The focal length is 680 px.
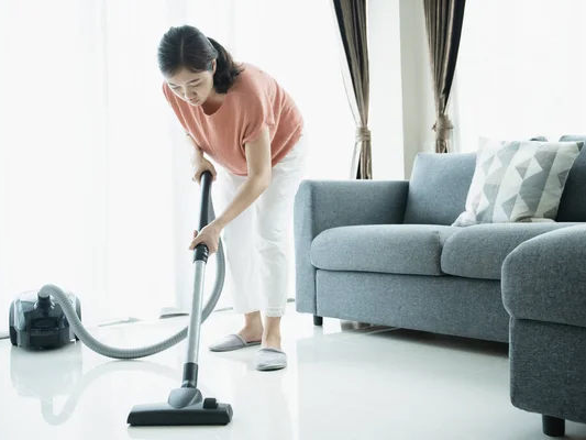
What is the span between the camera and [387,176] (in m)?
4.23

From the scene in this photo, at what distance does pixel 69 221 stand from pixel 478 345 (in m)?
1.82

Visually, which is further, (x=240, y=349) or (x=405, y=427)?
(x=240, y=349)

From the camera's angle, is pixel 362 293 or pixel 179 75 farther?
pixel 362 293

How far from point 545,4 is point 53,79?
8.14 feet

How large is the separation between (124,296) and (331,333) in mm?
1062

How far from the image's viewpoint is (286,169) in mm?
2320

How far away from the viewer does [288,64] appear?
388 centimetres

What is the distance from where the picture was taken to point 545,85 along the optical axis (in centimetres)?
355

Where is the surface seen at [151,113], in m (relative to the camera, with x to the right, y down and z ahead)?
(-0.69, -0.52, 3.30)

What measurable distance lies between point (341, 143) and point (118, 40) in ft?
5.10

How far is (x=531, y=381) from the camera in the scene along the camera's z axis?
136 centimetres

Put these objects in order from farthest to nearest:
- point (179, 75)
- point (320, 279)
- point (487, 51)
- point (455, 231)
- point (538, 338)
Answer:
point (487, 51)
point (320, 279)
point (455, 231)
point (179, 75)
point (538, 338)

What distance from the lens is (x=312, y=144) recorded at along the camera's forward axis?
4.06 meters

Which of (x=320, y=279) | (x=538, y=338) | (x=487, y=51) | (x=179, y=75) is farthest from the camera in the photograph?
(x=487, y=51)

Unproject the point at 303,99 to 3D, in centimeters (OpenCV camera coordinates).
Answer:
(6, -70, 397)

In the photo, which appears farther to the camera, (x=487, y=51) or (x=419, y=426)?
(x=487, y=51)

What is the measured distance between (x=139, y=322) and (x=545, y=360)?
7.44 feet

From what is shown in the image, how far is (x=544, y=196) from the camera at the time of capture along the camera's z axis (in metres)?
2.55

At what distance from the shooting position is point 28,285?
9.61ft

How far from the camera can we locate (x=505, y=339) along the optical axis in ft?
7.02

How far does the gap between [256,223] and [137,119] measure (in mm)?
1223

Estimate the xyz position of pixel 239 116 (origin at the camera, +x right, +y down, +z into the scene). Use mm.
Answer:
(-159, -307, 2003)
